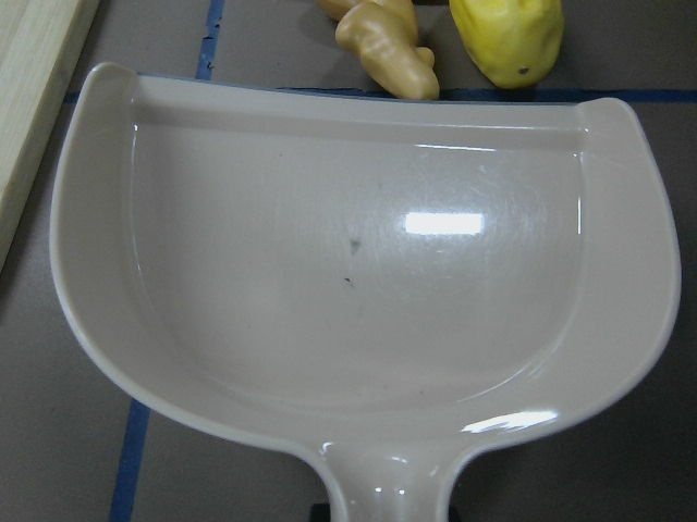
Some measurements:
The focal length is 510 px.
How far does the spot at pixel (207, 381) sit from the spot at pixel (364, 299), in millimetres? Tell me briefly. About 71 millimeters apart.
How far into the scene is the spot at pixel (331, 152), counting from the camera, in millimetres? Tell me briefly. 238 millimeters or so.
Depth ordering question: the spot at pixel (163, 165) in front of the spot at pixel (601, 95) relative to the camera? Yes.
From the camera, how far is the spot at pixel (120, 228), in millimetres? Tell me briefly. 218 millimeters or so.
